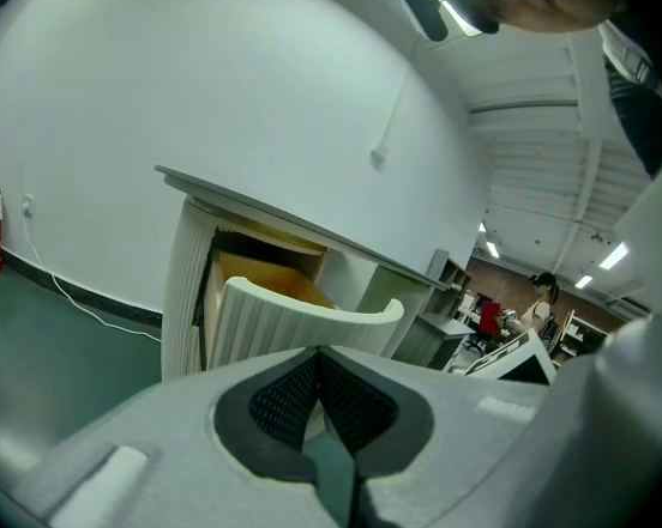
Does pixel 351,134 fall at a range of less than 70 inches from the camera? Yes
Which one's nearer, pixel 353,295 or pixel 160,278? Pixel 160,278
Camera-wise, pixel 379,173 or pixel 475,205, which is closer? Pixel 379,173
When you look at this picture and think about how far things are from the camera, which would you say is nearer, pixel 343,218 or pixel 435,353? Pixel 343,218
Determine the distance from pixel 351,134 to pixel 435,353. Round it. ~76 inches
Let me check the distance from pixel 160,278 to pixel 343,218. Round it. ~38 inches
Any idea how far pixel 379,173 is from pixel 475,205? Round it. ~65 inches
